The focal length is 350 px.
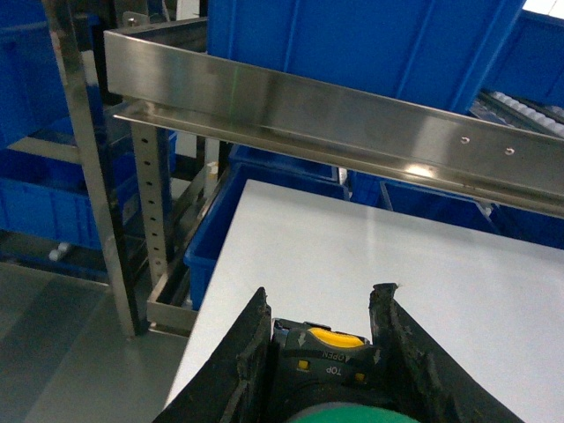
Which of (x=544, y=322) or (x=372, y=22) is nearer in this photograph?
(x=372, y=22)

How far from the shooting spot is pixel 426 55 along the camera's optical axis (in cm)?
39.6

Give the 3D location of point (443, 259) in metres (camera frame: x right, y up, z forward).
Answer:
(0.219, -0.059, 0.494)

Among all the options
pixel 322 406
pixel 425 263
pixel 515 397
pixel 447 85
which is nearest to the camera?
pixel 322 406

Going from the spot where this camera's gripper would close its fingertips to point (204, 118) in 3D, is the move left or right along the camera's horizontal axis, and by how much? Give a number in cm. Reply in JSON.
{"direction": "left", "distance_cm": 11.5}

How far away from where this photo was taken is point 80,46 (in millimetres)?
537

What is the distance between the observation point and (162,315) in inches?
32.77

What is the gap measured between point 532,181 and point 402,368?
0.483 m

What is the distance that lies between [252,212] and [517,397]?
0.366 metres

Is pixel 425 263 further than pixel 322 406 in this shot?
Yes

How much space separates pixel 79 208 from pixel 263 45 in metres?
0.747

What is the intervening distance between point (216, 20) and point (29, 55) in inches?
15.67

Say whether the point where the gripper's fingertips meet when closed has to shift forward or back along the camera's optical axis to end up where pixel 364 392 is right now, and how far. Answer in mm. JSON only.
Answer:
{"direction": "back", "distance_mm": 20}

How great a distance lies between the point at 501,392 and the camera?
0.361 m

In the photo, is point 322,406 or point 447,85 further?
point 447,85

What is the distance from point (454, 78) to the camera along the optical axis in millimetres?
410

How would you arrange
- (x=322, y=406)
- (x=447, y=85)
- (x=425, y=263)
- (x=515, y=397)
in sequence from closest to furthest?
(x=322, y=406) < (x=515, y=397) < (x=447, y=85) < (x=425, y=263)

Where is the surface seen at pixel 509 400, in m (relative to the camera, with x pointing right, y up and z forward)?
(0.226, -0.186, 0.356)

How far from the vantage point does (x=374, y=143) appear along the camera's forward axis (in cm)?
44.0

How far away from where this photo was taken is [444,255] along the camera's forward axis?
50.0 cm

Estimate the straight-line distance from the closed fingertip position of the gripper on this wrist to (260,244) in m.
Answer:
0.349

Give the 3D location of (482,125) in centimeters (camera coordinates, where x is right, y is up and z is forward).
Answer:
(22.9, 10.8, 41.2)

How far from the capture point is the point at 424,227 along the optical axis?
53.7 centimetres

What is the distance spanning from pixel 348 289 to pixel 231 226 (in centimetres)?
17.0

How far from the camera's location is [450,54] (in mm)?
394

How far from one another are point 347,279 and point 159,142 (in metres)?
0.468

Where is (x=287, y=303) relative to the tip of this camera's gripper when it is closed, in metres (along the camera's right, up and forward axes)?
(-0.008, -0.073, 0.290)
